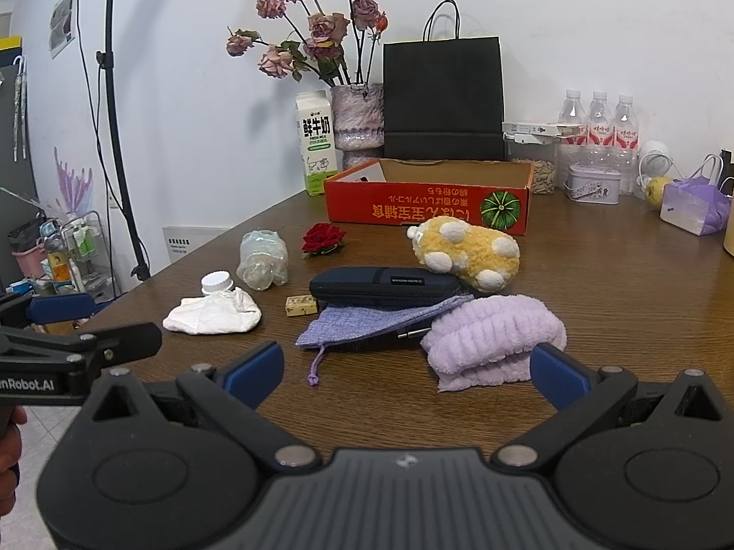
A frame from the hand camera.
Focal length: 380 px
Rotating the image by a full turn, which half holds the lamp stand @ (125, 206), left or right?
left
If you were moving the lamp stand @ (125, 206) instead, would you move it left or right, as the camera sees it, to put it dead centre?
right
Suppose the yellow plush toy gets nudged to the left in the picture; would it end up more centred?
yes
